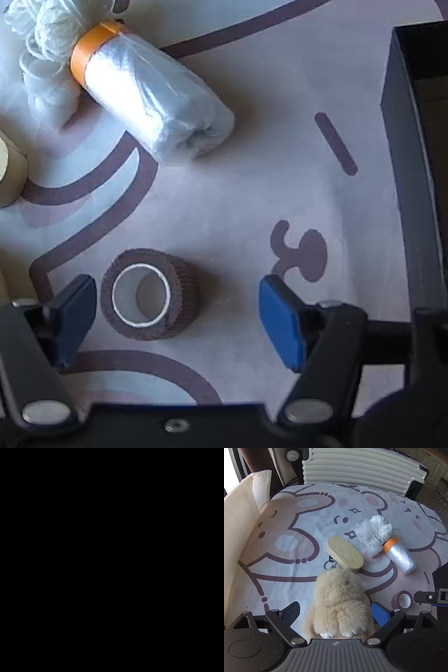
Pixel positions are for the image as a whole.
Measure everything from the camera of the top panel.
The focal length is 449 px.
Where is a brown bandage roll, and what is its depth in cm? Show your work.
Pixel: (151, 292)
Edge pixels: (148, 340), (152, 250)
Size in the image = sqrt((152 - 148)^2 + (340 - 250)^2) = 90 px
Actual size ≈ 4.2 cm
Depth = focal length * actual size / size in the image = 449 * 4.2 / 90 = 21.0 cm
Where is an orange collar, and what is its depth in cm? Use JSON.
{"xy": [93, 48], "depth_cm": 22.9}
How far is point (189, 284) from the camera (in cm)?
20.6
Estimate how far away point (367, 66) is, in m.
0.22
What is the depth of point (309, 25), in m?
0.23
